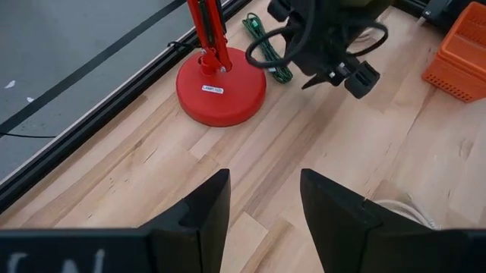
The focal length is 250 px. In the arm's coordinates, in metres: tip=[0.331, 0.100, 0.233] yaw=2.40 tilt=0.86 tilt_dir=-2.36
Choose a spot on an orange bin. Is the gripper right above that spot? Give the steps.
Orange bin: pixel (454, 73)
Going straight down, the gripper lands at: (243, 243)
Error right in the image ≈ 0.336 m
Error up in the image ≈ 0.246 m
Image right, in the arm's axes = (cos(yaw), sin(yaw)) = (cos(2.40), sin(2.40)) = (-0.737, 0.675)
Image up, in the arm's axes = (-sin(yaw), cos(yaw)) = (-0.675, -0.737)
Move = error right · image right + error up · image up = 0.336 · (-0.737, 0.675) + 0.246 · (-0.675, -0.737) = (-0.414, 0.045) m
Goal = tip + move = (0.331, 0.100) + (-0.414, 0.045) = (-0.083, 0.145) m
Distance to move = √((-0.414)² + 0.045²) = 0.416 m
Lined up (within 0.02 m)? 0.416 ≥ 0.02, so no
